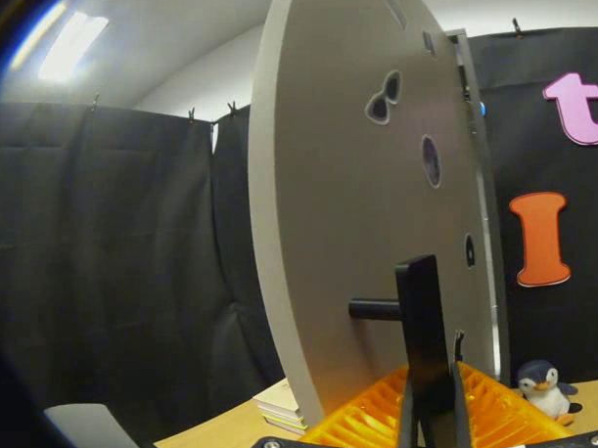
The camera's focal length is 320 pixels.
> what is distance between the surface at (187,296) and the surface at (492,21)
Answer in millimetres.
roughly 1729 millimetres
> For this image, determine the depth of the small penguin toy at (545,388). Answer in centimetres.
roughly 46.5 centimetres
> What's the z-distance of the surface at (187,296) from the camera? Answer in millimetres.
roughly 1241 millimetres
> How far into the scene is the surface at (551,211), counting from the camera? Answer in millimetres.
roughly 697 millimetres
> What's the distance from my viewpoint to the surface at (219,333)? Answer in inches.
roughly 49.2 inches
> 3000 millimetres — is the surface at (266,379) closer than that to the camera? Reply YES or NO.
YES
